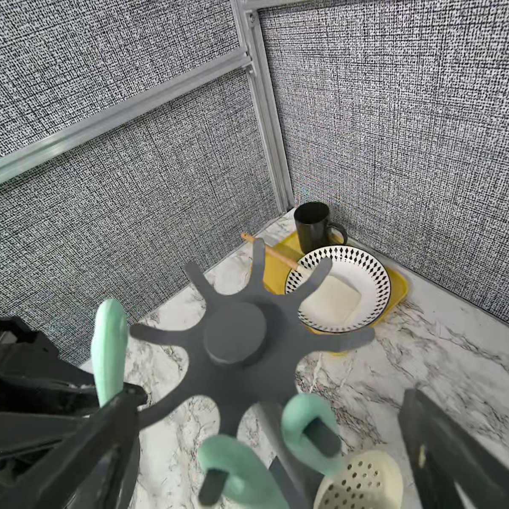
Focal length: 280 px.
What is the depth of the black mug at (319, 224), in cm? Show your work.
Actual size ≈ 10.3 cm
Endpoints: (314, 202), (324, 246)
Size in the image = √((324 − 314)² + (246 − 202)²) = 45 px
Depth = focal length × actual size ÷ size in the image = 280 × 10.3 ÷ 45 = 64.1 cm
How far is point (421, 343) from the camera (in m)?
0.508
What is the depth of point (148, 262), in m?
0.722
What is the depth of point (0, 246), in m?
0.530
